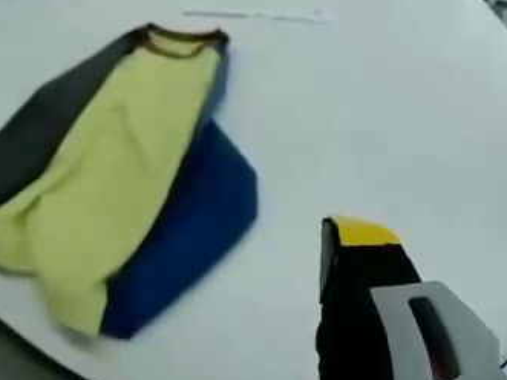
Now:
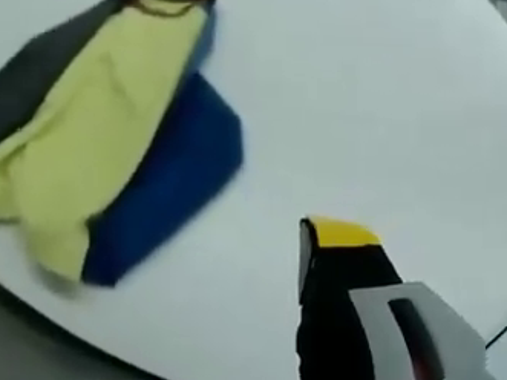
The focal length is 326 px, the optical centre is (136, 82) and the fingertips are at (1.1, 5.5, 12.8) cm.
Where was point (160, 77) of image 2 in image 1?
[173, 126]
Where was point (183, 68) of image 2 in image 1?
[197, 116]
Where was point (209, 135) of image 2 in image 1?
[224, 189]
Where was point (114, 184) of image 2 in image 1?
[130, 242]
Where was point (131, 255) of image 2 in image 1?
[149, 310]
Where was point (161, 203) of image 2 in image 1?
[178, 259]
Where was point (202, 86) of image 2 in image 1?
[217, 135]
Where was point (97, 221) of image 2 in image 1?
[114, 278]
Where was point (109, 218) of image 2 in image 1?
[126, 274]
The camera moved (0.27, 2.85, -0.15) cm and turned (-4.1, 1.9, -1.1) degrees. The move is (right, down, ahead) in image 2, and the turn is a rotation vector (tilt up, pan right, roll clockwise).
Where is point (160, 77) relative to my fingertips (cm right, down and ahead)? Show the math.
In image 1: (173, 126)
Lens distortion: small
Corrected for the turn = (173, 126) rotated by (4.1, -1.9, 1.1) degrees = (161, 103)
Parallax in y = 103 - 77 = 26 px
Pixels from centre = 103 - 82 = 21 px
Depth = (focal length × move down - pixels from centre × move ahead) / parallax = (326 × 2.85 - 21 × (-0.15)) / 26 = (929.1 - (-3.15)) / 26 = 932.25 / 26 = 35.9 cm
Right of the camera = (x - centre x) × depth / focal length = (160 - 136) × 35.9 / 326 = 2.6 cm
Down from the camera = (y - centre y) × depth / focal length = (77 - 82) × 35.9 / 326 = -0.6 cm
From the fingertips = (right, down, depth) - fingertips = (2.6, -0.6, 35.9) - (1.1, 5.5, 12.8) = (1.5, -6.1, 23.1) cm
Between the fingers? no
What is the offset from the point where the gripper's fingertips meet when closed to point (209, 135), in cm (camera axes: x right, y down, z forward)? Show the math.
In image 1: (224, 189)
Lens distortion: too large to triangulate
Depth ≈ 27.6 cm
Right of the camera ≈ 6.3 cm
Down from the camera ≈ 4.6 cm
From the fingertips = (right, down, depth) - fingertips = (6.3, 4.6, 27.6) - (1.1, 5.5, 12.8) = (5.2, -0.9, 14.8) cm
Between the fingers? no
